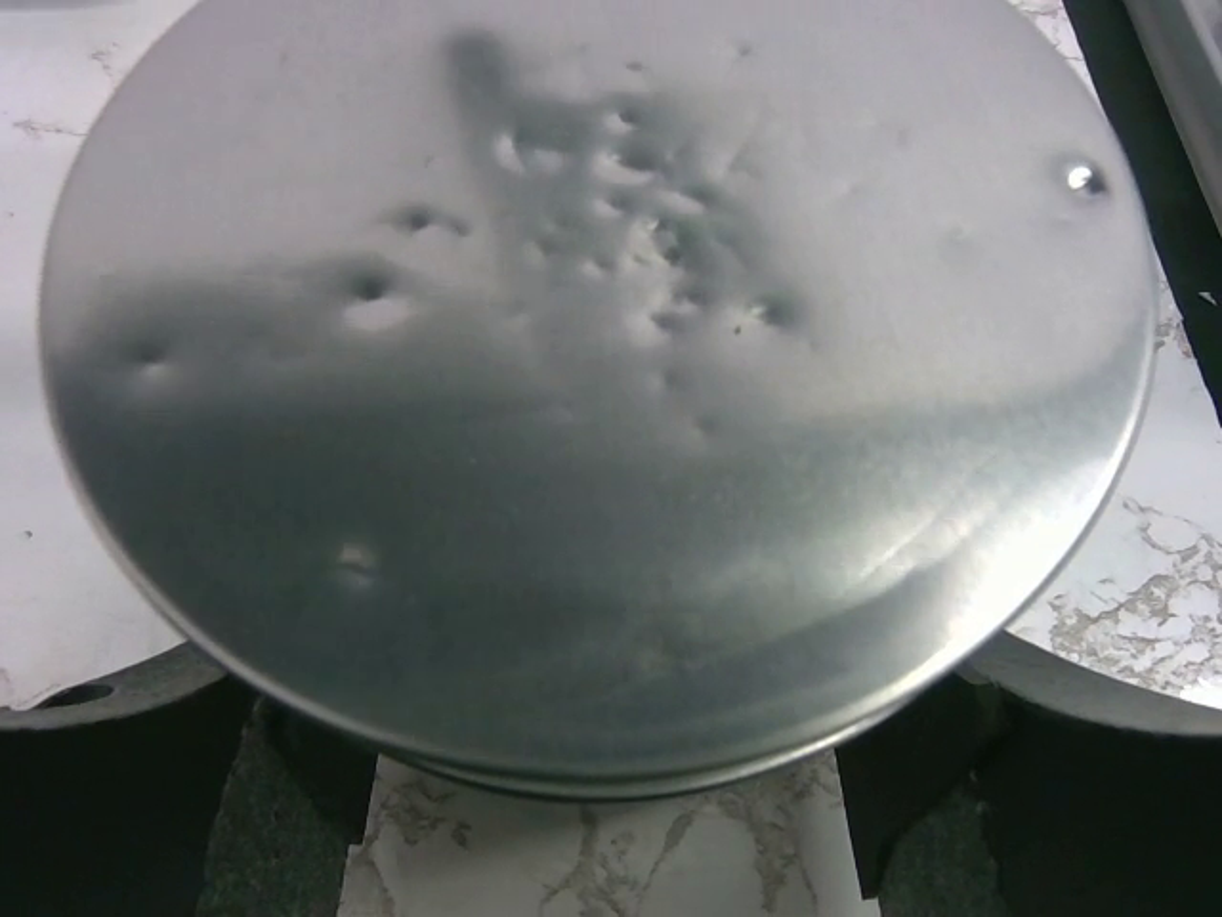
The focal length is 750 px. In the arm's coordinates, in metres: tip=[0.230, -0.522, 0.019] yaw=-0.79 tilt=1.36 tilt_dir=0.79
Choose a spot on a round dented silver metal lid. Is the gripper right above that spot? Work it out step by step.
Round dented silver metal lid: at (611, 381)
Going straight down, the gripper lands at: (613, 554)
Offset right in the picture ~ 0.002 m
Offset up in the picture ~ -0.018 m (measured parallel to the ground, though from here the point appears above the landing spot)
Picture right, in the arm's axes = (cos(yaw), sin(yaw)) = (cos(-0.79), sin(-0.79)) = (0.704, -0.710)
Picture up, in the arm's axes = (-sin(yaw), cos(yaw)) = (0.710, 0.704)
Move = offset right * picture right + offset up * picture up = 0.002 * (0.704, -0.710) + (-0.018) * (0.710, 0.704) = (-0.011, -0.014) m
New position = tip + move = (0.230, -0.522) + (-0.011, -0.014) = (0.219, -0.536) m
Distance to move = sqrt((-0.011)**2 + (-0.014)**2) = 0.018 m
Lined up (within 0.02 m)? 0.018 < 0.02, so yes
